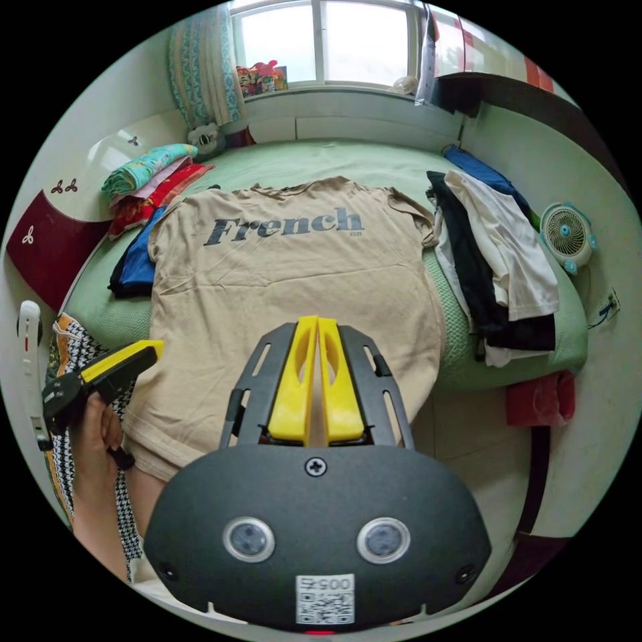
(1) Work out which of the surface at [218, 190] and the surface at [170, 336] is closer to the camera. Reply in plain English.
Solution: It's the surface at [170, 336].
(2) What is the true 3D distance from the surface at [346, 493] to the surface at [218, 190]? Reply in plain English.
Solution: Somewhere around 63.2 cm.
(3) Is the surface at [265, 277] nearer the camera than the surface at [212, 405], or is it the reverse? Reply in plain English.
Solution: The nearer one is the surface at [212, 405].
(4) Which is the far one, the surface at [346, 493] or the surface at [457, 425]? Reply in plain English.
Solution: The surface at [457, 425] is further away.
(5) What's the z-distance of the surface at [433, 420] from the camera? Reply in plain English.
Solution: It's 57.8 cm away.
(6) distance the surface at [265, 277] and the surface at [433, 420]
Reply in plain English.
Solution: Looks like 72.2 cm.
